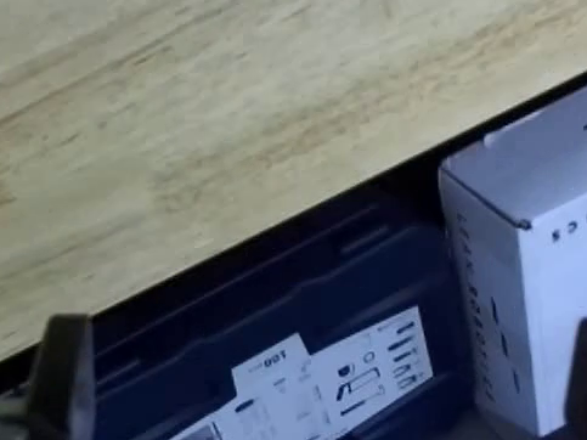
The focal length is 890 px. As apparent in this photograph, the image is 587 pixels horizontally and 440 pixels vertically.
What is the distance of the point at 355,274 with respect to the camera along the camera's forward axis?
75.6 cm

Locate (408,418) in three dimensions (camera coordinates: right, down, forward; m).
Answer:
(0.109, 0.193, 0.881)

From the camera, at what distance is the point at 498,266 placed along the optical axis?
757 millimetres

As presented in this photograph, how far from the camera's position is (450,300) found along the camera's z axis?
2.702 feet

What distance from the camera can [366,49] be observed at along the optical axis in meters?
0.391

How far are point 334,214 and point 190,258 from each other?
0.394 m

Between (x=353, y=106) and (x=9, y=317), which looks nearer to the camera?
(x=9, y=317)

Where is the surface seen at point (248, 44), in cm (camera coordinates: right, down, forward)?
(-1.9, -7.1, 36.4)

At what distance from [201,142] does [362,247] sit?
0.399 m

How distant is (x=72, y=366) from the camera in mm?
132

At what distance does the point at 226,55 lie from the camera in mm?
361

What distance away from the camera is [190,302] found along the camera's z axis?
739 mm

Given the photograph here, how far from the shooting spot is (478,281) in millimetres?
801

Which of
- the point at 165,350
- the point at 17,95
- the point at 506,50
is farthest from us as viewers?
the point at 165,350

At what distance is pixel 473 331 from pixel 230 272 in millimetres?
249

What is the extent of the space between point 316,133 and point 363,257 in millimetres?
363

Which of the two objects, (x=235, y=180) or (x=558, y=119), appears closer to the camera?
(x=235, y=180)

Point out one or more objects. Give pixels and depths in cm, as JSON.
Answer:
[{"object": "dark blue case", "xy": [264, 319], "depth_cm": 73.3}]
